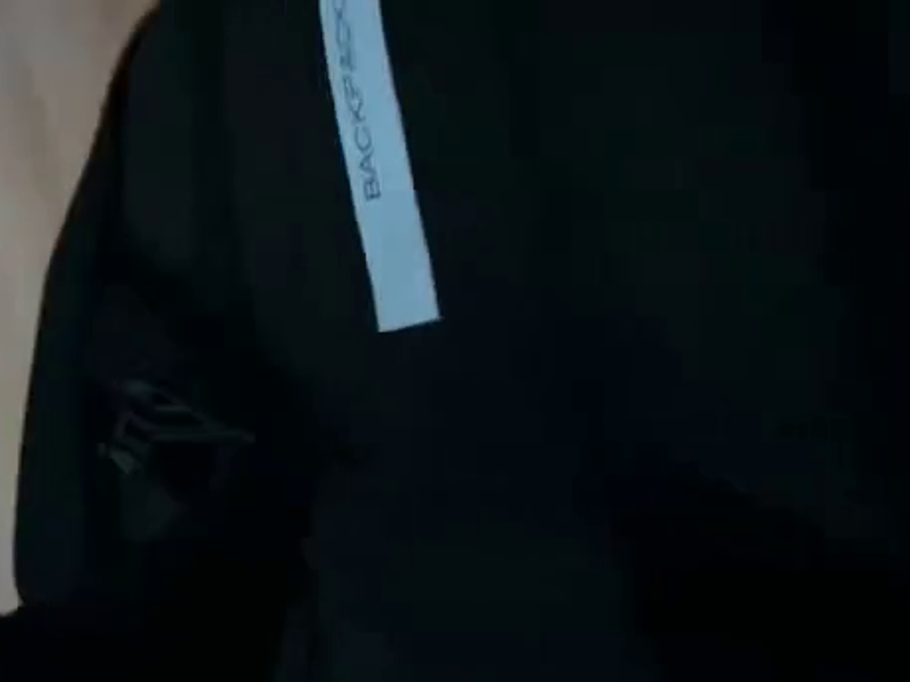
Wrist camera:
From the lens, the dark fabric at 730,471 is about 0.129 m away.
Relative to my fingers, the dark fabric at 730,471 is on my right.
